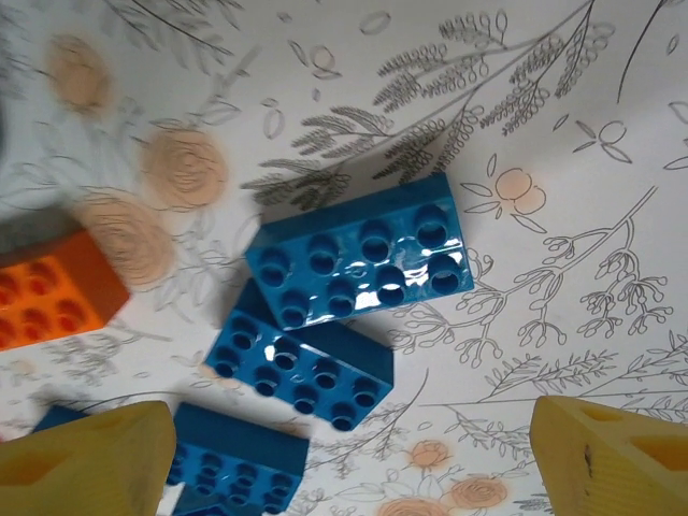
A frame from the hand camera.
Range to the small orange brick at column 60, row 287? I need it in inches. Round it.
5
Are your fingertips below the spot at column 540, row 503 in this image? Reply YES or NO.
NO
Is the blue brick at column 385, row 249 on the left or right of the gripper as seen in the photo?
right
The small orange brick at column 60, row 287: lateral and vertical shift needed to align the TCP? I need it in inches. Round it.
left by 4; up by 0
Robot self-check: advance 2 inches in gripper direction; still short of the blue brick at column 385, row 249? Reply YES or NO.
NO
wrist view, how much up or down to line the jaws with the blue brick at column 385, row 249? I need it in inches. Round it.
up by 1
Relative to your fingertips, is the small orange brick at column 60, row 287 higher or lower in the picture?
higher
